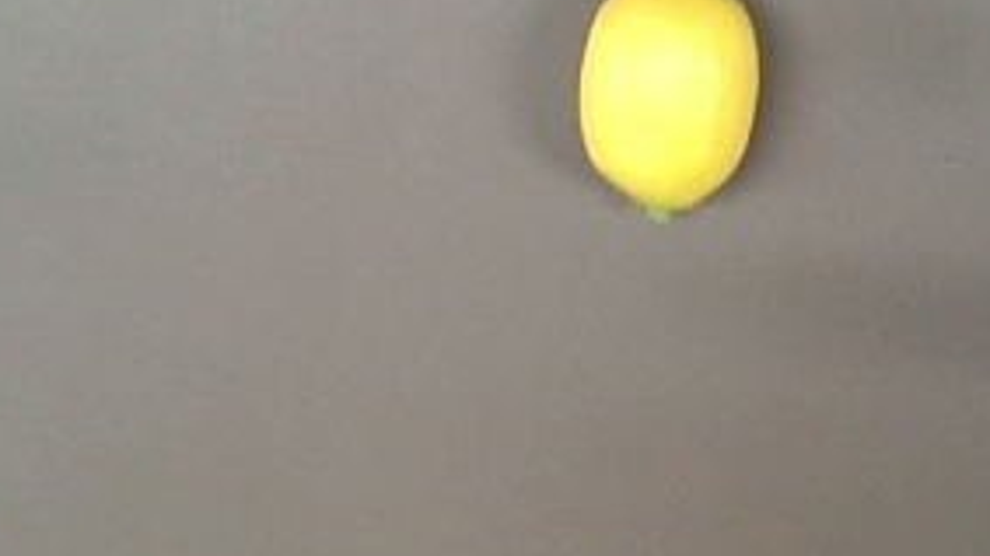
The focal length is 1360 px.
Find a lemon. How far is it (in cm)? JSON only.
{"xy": [669, 61], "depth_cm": 45.5}
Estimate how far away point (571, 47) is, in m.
0.514
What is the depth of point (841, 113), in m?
0.513
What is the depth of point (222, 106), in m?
0.529
